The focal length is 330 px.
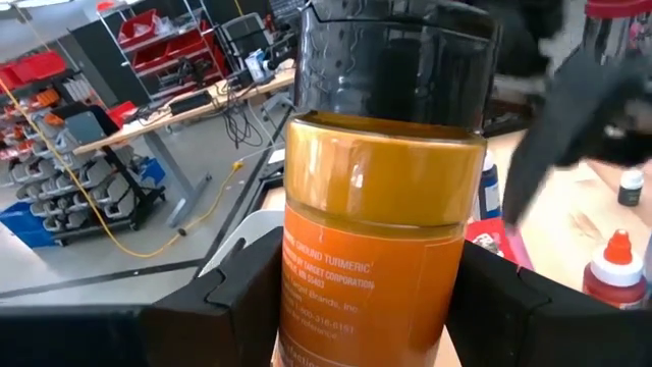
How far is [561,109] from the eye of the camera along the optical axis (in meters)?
0.132

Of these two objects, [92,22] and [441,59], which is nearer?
[441,59]

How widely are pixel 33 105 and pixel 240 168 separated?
152.1cm

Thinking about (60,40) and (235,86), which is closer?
(235,86)

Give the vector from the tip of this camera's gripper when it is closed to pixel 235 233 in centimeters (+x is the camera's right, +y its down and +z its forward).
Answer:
(-13.8, 4.6, 34.5)

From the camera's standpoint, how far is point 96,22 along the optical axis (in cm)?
420.7

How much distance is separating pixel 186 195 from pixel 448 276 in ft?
9.928

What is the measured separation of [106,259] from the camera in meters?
2.466

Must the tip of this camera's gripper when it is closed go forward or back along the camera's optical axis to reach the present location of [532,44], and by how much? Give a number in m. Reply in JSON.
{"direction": "forward", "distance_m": 0.045}

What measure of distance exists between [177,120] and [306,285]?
2.197 meters

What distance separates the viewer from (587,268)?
0.812 ft

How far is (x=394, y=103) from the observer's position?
0.063m

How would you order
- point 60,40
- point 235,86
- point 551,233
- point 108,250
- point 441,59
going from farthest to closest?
point 60,40, point 108,250, point 235,86, point 551,233, point 441,59

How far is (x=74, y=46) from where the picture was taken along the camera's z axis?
14.070ft

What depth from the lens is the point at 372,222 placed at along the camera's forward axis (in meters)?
0.065

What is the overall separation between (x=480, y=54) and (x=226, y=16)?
4.949m

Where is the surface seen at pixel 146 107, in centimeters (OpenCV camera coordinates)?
(-132.9, -57.4, 238.3)

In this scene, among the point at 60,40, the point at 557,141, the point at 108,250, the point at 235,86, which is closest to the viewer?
the point at 557,141

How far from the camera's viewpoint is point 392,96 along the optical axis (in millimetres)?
62

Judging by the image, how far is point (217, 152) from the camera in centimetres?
363.7

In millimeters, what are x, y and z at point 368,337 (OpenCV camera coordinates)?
(8, 32, 70)

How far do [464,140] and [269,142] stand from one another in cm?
340.6

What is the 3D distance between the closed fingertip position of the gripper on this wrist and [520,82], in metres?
0.122

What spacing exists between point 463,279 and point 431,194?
0.097 ft

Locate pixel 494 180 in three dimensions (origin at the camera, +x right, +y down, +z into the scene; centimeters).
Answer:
(19.6, -0.6, 38.8)

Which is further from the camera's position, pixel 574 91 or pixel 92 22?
pixel 92 22

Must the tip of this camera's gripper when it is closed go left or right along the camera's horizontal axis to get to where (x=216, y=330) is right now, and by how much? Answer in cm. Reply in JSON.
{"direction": "left", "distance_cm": 2.9}
